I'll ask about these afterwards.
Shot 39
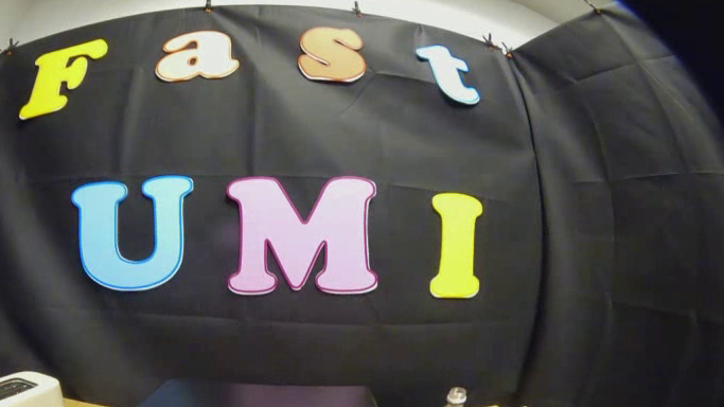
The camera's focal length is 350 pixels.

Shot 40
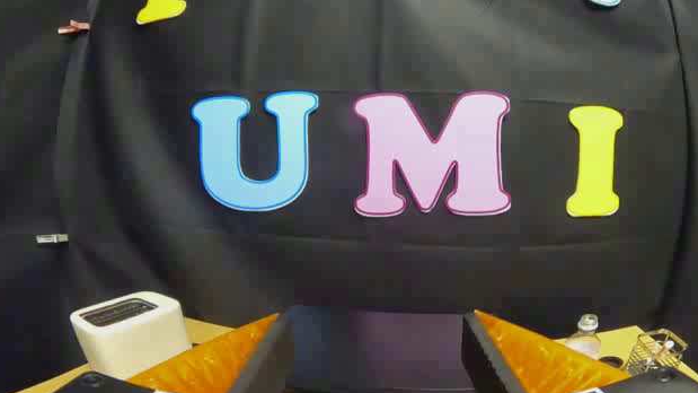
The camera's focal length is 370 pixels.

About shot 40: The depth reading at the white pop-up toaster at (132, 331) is 49.2 centimetres.
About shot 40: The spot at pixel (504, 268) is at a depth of 80.5 centimetres.
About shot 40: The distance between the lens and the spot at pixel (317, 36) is 81.0 centimetres.
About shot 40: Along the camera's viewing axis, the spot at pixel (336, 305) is 84.9 centimetres out.
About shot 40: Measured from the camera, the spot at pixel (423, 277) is 82.7 centimetres away.
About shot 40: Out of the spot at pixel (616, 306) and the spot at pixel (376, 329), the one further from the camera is the spot at pixel (616, 306).
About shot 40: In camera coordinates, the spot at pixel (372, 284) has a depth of 84.0 centimetres.
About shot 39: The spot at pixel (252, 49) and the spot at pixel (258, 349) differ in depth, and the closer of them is the spot at pixel (258, 349).
